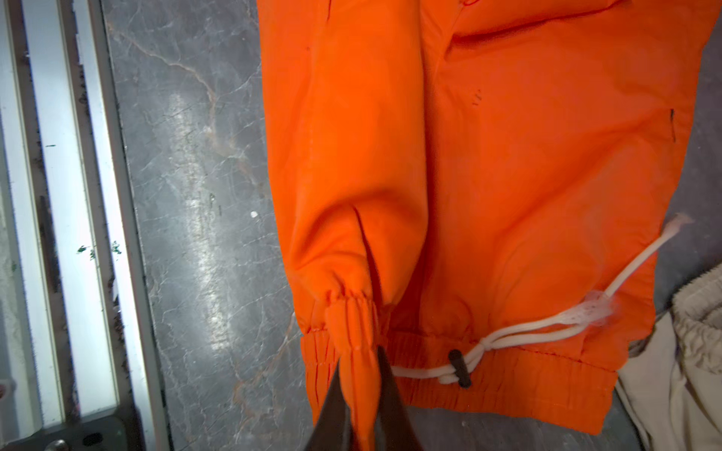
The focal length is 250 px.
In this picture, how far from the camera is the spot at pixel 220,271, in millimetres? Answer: 183 millimetres.
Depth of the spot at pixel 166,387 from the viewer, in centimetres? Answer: 17.2 centimetres.
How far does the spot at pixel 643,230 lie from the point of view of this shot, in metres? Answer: 0.186 metres.
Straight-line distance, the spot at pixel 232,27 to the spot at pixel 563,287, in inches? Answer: 11.9 inches.
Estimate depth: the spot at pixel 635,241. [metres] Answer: 0.186 metres.
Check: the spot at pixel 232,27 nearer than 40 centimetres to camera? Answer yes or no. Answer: Yes.
